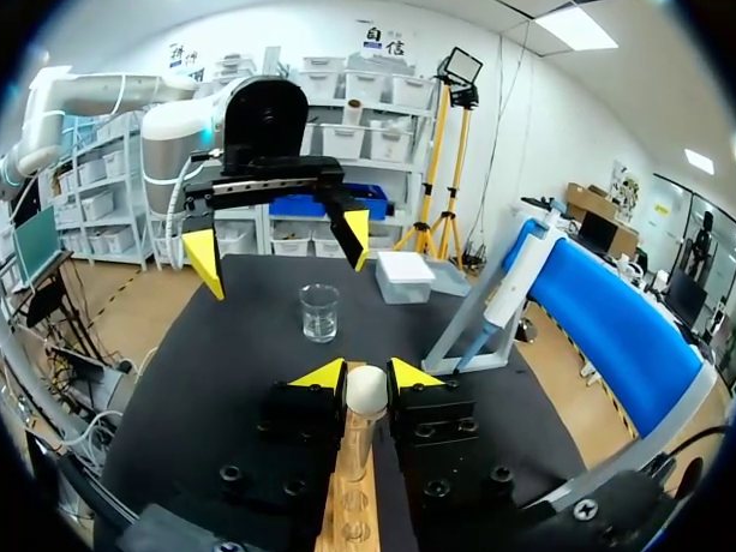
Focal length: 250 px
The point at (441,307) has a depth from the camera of 55cm.
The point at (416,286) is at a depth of 53cm.
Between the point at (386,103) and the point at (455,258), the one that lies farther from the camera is the point at (455,258).
